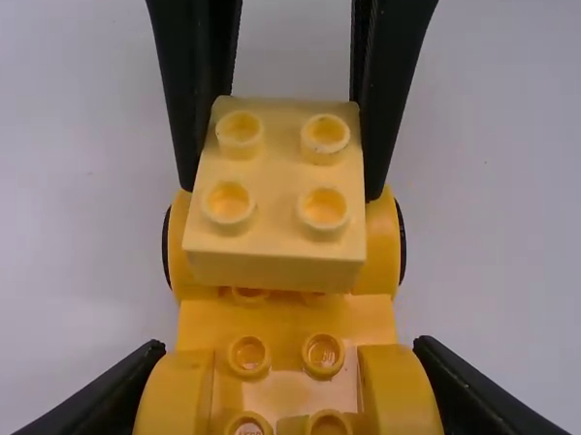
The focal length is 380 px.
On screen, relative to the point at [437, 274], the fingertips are lower.
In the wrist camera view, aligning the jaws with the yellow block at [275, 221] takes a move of 0 cm left and 4 cm up.
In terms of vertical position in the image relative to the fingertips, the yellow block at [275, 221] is further up.
